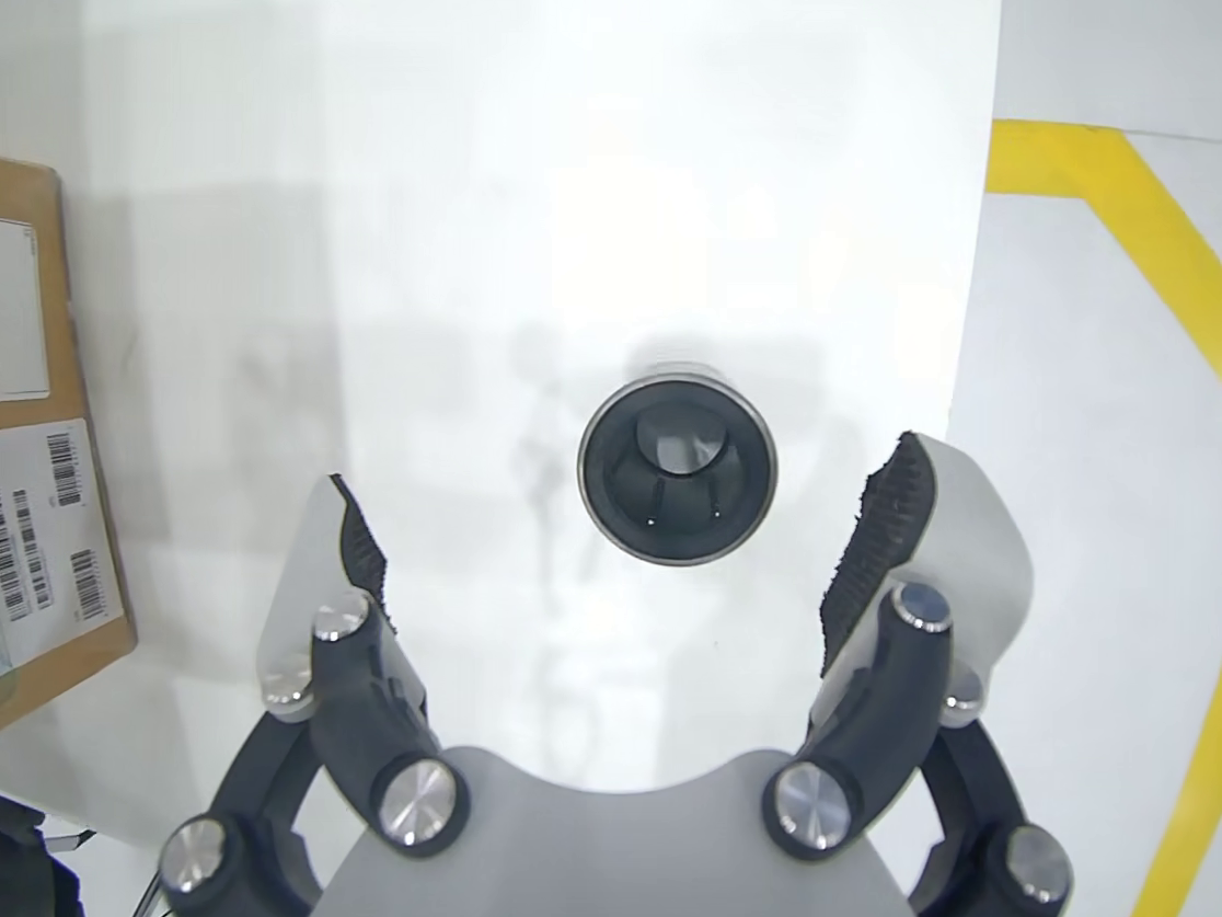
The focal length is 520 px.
1. Does a 3 cm opening suffice to grasp the black metal-rimmed cylinder across its width?
a: No b: Yes
a
2. What's the z-distance of the black metal-rimmed cylinder from the camera?
a: 122.0 cm b: 28.4 cm c: 58.9 cm d: 13.7 cm
d
